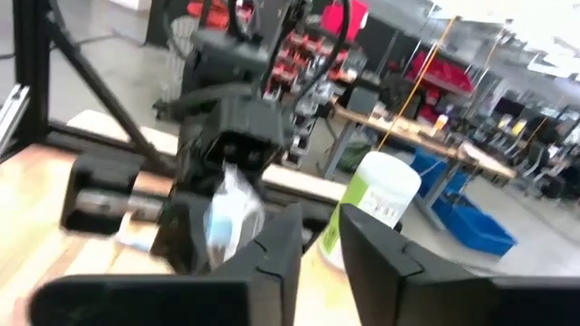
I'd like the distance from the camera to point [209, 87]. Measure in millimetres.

Approximately 239 mm

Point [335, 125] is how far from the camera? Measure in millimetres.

Approximately 4263 mm

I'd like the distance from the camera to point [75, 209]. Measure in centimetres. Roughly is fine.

Approximately 17 cm

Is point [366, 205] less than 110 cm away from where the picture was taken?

Yep

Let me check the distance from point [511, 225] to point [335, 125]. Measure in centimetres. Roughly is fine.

Approximately 256 cm

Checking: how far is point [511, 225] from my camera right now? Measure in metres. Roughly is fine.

Approximately 3.60 m

